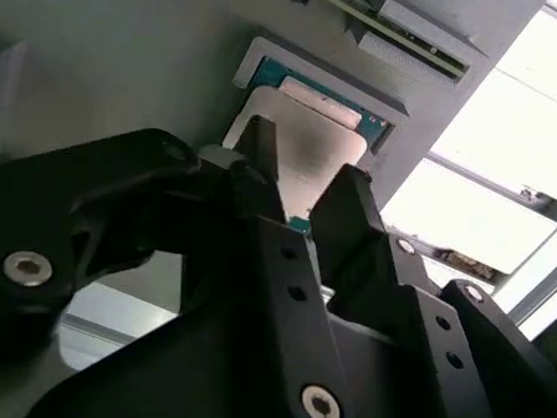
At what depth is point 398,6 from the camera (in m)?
0.131

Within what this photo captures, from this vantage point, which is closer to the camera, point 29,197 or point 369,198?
point 29,197

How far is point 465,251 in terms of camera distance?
213mm

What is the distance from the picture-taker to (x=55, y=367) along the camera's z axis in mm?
68

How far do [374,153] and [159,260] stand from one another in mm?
104

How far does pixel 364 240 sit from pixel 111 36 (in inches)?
4.20

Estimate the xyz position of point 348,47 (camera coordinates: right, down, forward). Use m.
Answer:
(0.023, -0.053, 0.160)

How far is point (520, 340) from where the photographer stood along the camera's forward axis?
107mm

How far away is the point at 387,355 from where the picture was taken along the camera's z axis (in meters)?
0.090

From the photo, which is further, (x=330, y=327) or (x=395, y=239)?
(x=395, y=239)

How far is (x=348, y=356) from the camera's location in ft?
0.277

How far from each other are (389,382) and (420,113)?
0.362 ft

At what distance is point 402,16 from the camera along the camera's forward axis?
0.132 m

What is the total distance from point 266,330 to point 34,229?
38mm

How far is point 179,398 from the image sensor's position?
0.215 feet

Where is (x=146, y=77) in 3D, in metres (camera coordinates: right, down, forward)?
(-0.046, -0.045, 0.168)

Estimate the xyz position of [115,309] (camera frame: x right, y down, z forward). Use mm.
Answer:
(-79, 48, 238)

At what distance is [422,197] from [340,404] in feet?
0.472

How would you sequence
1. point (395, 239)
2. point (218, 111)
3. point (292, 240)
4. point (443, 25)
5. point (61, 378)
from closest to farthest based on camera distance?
1. point (61, 378)
2. point (292, 240)
3. point (395, 239)
4. point (443, 25)
5. point (218, 111)

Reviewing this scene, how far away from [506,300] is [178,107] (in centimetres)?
16.9

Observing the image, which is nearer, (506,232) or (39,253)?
(39,253)

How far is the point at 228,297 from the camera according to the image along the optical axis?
0.283ft

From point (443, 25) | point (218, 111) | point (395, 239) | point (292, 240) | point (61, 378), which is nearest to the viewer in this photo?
point (61, 378)
